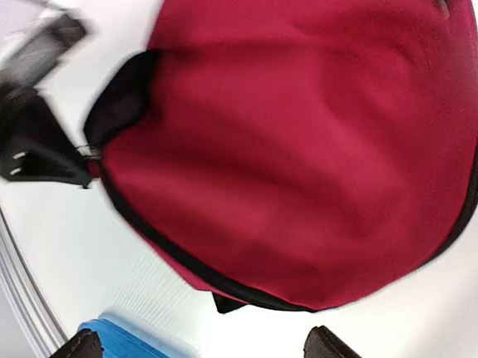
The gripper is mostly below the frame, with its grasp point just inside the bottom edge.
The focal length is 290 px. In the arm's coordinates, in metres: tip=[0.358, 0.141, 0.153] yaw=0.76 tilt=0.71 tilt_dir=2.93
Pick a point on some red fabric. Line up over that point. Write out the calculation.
Red fabric: pixel (299, 153)
Spot straight below the gripper: (263, 300)
Gap right in the image: about 0.022 m
Gap up in the image: about 0.088 m
Image right, in the arm's axes = (cos(yaw), sin(yaw)) = (cos(0.76), sin(0.76)) = (0.725, 0.689)
Image up, in the arm's axes = (-sin(yaw), cos(yaw)) = (-0.689, 0.725)
Move = gap right * image right + gap up * image up = 0.022 * (0.725, 0.689) + 0.088 * (-0.689, 0.725) = (-0.045, 0.079) m
Target = tip + move = (0.358, 0.141) + (-0.045, 0.079) = (0.313, 0.220) m
Distance to move = sqrt((-0.045)^2 + 0.079^2) = 0.091 m
Lined up before moving (within 0.02 m)? 0.091 >= 0.02, so no
